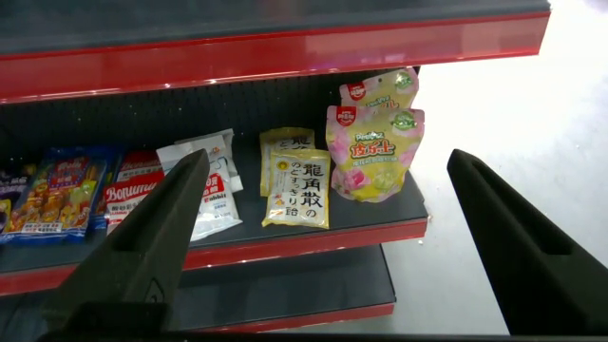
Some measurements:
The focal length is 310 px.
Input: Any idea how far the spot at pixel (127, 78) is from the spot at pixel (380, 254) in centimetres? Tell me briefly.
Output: Around 89.3 cm, point to point.
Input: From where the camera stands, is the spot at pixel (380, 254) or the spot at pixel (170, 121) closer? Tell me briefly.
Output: The spot at pixel (170, 121), I think.
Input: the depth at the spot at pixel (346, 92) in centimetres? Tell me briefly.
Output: About 57.6 cm.
